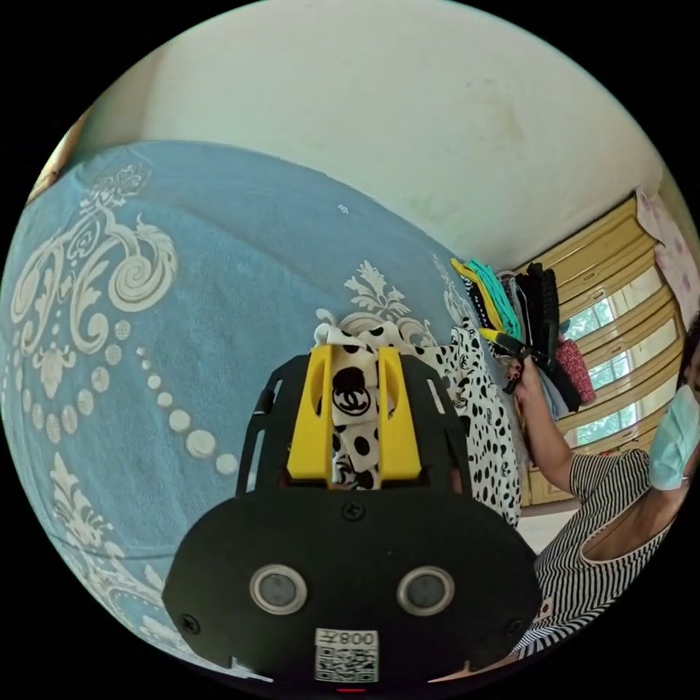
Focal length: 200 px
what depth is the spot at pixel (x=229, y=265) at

Its depth is about 20.7 cm.

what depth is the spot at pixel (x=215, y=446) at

Its depth is about 14.6 cm.

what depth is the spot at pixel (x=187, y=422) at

Its depth is about 13.8 cm.

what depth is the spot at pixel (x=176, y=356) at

Its depth is about 14.8 cm.

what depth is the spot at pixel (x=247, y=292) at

Its depth is about 21.3 cm.

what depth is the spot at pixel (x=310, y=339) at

Its depth is about 24.4 cm.

